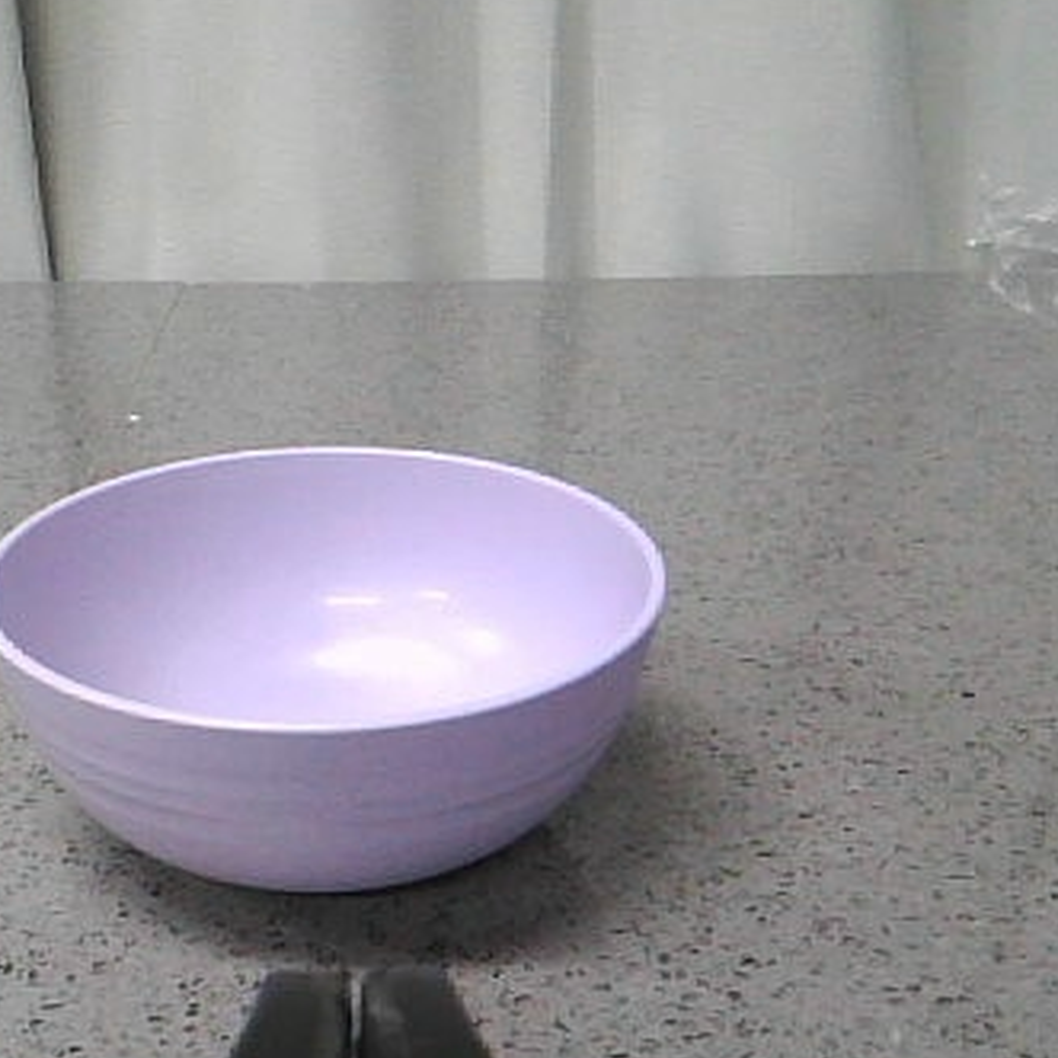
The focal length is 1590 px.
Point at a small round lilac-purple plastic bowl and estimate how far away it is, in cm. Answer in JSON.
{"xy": [321, 663], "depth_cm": 36.6}
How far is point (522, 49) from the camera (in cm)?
72.7
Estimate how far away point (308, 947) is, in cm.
30.0
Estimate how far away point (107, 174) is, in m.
0.757
